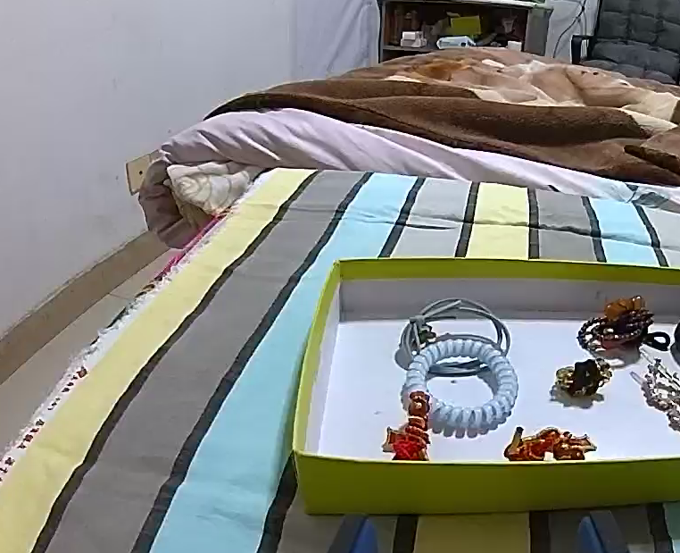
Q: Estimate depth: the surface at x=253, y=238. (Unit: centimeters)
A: 42.3 centimeters
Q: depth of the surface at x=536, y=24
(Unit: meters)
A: 2.309 meters
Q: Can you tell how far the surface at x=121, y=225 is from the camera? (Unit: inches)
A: 57.0 inches
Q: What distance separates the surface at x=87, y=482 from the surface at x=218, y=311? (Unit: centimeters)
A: 14.0 centimeters
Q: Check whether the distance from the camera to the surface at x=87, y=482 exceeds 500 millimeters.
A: No
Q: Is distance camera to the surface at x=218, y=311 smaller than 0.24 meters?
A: No
